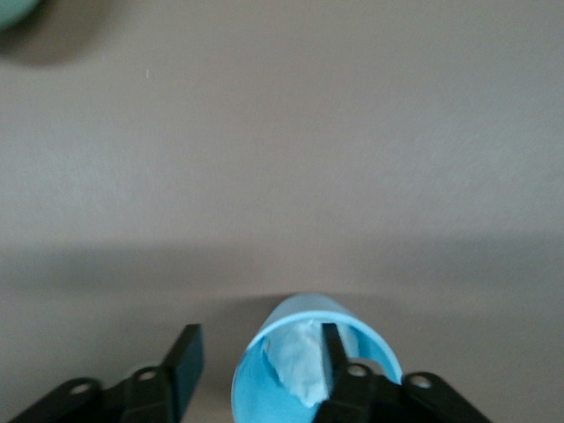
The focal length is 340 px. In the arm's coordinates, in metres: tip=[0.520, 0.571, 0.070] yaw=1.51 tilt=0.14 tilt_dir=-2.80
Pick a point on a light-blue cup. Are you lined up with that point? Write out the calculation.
Light-blue cup: at (261, 400)
Where the gripper would land: (266, 323)
Offset right in the picture ≈ -0.003 m
Offset up in the picture ≈ -0.043 m
Picture right, in the arm's axes = (cos(yaw), sin(yaw)) = (cos(1.51), sin(1.51)) = (0.061, 0.998)
Picture up, in the arm's axes = (-sin(yaw), cos(yaw)) = (-0.998, 0.061)
Move = offset right · picture right + offset up · picture up = -0.003 · (0.061, 0.998) + (-0.043) · (-0.998, 0.061) = (0.043, -0.006) m
New position = tip + move = (0.520, 0.571) + (0.043, -0.006) = (0.563, 0.565) m
Distance to move = √(0.043² + (-0.006)²) = 0.043 m
Lined up (within 0.02 m)? 0.043 ≥ 0.02, so no
